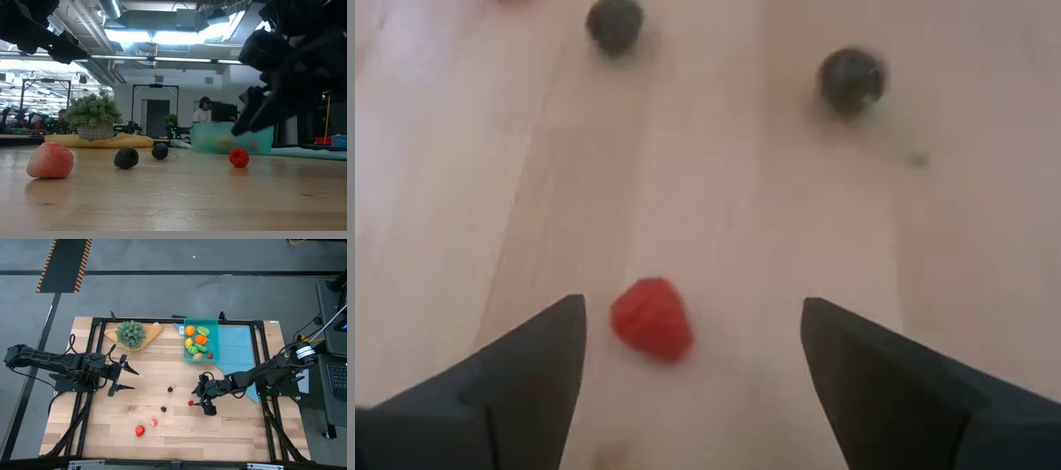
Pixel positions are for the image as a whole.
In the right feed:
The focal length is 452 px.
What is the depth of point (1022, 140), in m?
0.177
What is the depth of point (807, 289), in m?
0.153
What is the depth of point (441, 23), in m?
0.231
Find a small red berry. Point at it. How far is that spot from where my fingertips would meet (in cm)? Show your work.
Where the fingertips would meet: at (700, 322), depth ~ 10.9 cm
Small red berry: at (654, 318), depth ~ 13.8 cm
Forward = object depth - fingertip depth = 13.8 - 10.9 = 2.9 cm
Right of the fingertips ~ -1.1 cm
Down from the fingertips ~ 0.4 cm
Straight-line distance = sqrt(forward**2 + right**2 + down**2) = sqrt(2.9**2 + (-1.1)**2 + 0.4**2) = 3.1 cm
